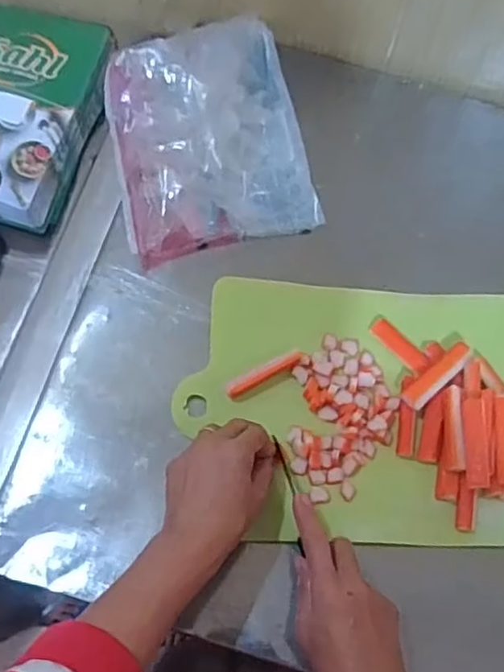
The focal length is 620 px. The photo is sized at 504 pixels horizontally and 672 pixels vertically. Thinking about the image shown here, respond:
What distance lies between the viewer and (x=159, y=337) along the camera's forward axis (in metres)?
0.58

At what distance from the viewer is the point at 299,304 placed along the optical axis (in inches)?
23.23

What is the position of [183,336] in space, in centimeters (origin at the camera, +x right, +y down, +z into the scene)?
(-6.3, 0.3, 58.6)

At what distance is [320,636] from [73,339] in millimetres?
342

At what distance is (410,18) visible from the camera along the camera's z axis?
66.7cm

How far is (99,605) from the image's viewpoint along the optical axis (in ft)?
1.28

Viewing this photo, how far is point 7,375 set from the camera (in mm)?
627

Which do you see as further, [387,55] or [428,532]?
[387,55]

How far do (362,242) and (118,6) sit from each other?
38.2 cm

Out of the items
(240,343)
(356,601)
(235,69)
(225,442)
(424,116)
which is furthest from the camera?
(424,116)

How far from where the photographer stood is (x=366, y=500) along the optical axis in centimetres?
53.0

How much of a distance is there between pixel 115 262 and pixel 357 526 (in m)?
0.34

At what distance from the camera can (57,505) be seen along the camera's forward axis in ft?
1.72

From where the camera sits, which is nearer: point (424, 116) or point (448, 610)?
point (448, 610)

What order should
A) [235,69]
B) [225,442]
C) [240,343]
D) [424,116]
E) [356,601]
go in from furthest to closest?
[424,116], [235,69], [240,343], [225,442], [356,601]

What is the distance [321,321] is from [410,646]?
0.35m

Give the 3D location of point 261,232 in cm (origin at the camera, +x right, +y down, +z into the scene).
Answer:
(0.9, -9.7, 63.6)

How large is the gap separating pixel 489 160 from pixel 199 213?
1.076ft

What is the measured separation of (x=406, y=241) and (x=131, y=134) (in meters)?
0.34

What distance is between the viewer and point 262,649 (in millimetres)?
476

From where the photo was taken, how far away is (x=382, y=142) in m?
0.75

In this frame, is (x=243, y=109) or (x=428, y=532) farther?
(x=243, y=109)

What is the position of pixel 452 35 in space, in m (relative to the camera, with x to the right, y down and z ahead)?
(0.194, -0.285, 0.659)
